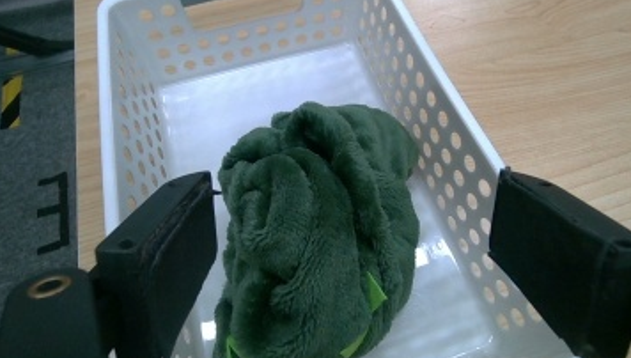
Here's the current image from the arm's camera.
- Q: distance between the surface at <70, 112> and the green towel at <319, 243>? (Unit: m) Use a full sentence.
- The direct distance between the surface at <70, 112> and the green towel at <319, 243> works out to 1.120 meters.
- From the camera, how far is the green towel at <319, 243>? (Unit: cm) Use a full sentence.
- Seen from the camera, the green towel at <319, 243> lies at a depth of 13.3 centimeters.
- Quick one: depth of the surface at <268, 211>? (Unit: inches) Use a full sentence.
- Looking through the camera, the surface at <268, 211> is about 5.6 inches away.
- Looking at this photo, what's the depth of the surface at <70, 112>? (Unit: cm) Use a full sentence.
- Relative to the camera, the surface at <70, 112> sits at a depth of 101.7 centimeters.
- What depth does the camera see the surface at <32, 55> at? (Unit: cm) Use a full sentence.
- The distance from the camera to the surface at <32, 55> is 108.8 centimeters.
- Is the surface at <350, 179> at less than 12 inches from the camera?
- yes
